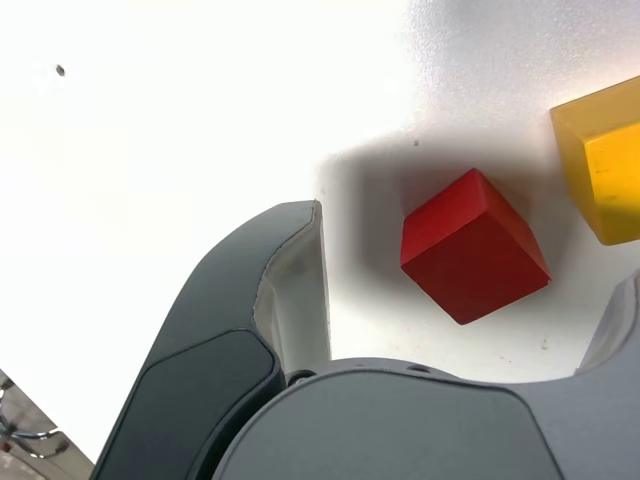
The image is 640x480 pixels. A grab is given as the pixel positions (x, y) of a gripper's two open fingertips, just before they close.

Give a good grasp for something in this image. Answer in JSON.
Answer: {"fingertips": [[421, 293], [523, 154]]}

